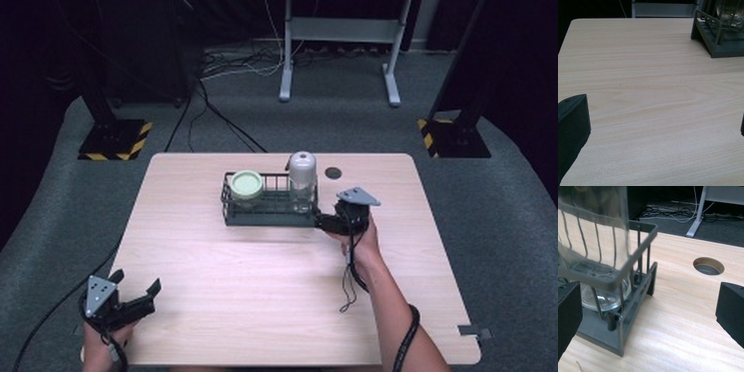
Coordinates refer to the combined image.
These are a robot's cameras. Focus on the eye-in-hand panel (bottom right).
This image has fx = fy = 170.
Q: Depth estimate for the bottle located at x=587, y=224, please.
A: approx. 10.1 cm
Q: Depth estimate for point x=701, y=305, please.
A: approx. 22.8 cm
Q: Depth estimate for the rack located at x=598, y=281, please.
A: approx. 10.7 cm
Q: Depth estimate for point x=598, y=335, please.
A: approx. 16.9 cm
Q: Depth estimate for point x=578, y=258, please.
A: approx. 11.2 cm
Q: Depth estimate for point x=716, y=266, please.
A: approx. 30.3 cm
